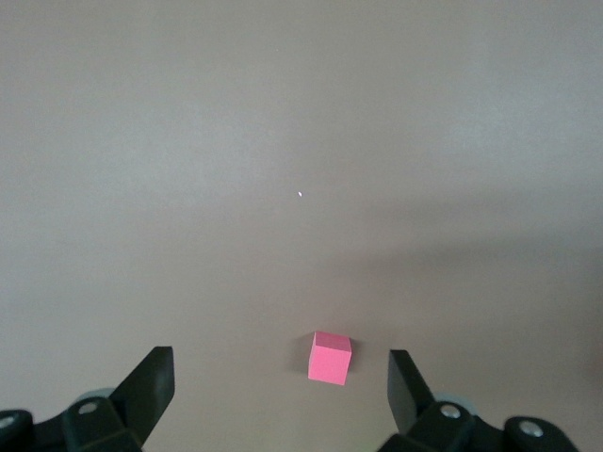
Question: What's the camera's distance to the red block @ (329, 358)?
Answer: approximately 59.3 centimeters

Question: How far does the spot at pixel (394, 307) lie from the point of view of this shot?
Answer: approximately 63.7 centimeters

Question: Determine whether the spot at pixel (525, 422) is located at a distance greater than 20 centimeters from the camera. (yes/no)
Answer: no

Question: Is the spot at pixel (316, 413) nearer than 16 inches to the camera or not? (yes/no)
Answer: no

